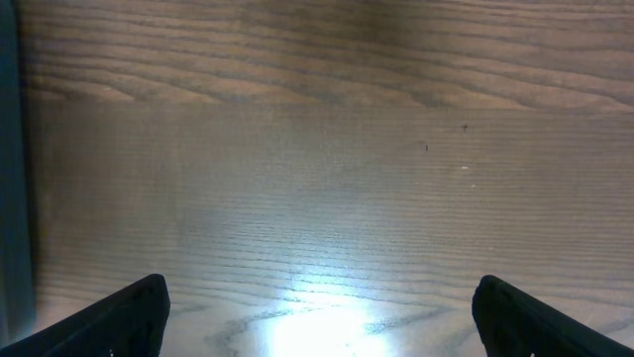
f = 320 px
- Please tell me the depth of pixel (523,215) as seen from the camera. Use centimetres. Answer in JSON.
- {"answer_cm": 28.6}
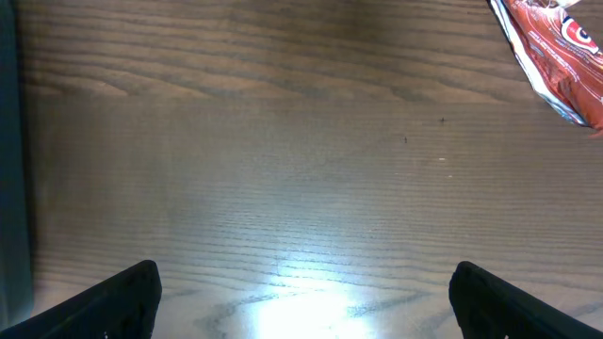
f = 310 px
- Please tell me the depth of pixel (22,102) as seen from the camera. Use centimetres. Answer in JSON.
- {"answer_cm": 27.3}
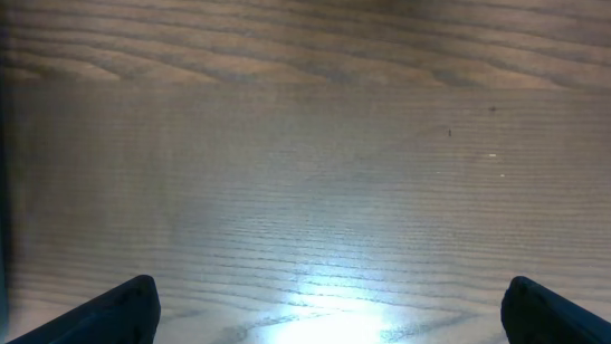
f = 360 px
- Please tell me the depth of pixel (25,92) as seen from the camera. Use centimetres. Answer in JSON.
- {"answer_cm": 28.8}
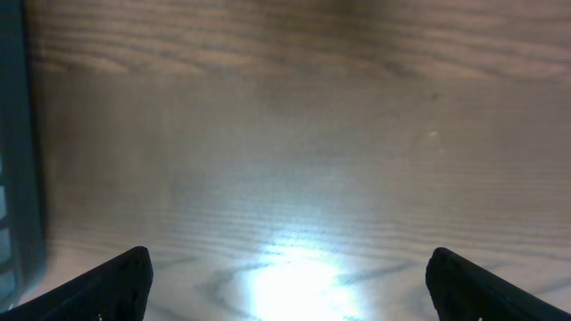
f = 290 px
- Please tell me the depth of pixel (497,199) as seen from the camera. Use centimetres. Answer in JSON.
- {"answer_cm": 27.9}
